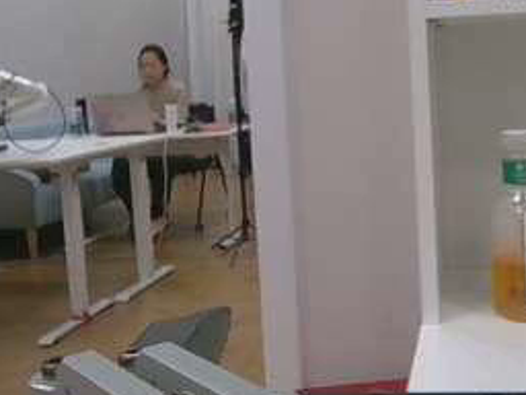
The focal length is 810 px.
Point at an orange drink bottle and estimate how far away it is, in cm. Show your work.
Location: (520, 229)
Edges: (524, 130), (524, 319)
Apparent size = 319 - 130 = 189 px
Actual size ~ 20.2 cm
Distance = focal length * actual size / apparent size = 810 * 20.2 / 189 = 86.6 cm
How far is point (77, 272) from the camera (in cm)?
335.0
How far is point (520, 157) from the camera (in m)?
0.866
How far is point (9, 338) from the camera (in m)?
3.252
